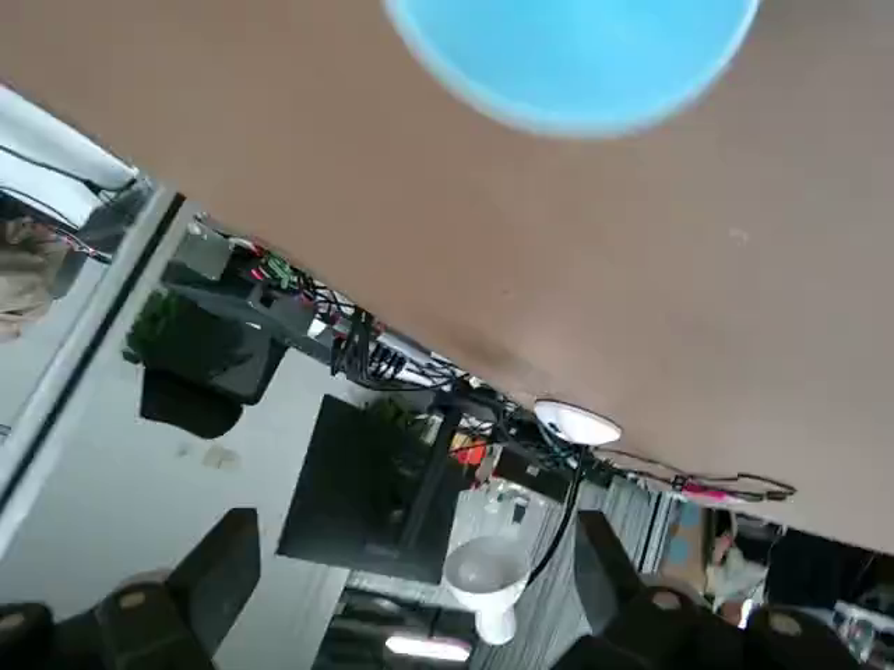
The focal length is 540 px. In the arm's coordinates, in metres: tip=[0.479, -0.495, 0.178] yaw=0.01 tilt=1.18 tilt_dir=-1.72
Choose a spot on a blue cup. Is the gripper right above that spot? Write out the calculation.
Blue cup: pixel (601, 69)
Where the gripper would land: (581, 109)
Error right in the picture ≈ 0.002 m
Error up in the picture ≈ 0.007 m
Picture right, in the arm's axes = (cos(yaw), sin(yaw)) = (cos(0.01), sin(0.01)) = (1.000, 0.010)
Picture up, in the arm's axes = (-sin(yaw), cos(yaw)) = (-0.010, 1.000)
Move = error right × picture right + error up × picture up = 0.002 × (1.000, 0.010) + 0.007 × (-0.010, 1.000) = (0.002, 0.007) m
Target = tip + move = (0.479, -0.495) + (0.002, 0.007) = (0.481, -0.488) m
Distance to move = √(0.002² + 0.007²) = 0.007 m
Lined up (within 0.02 m)? 0.007 < 0.02, so yes
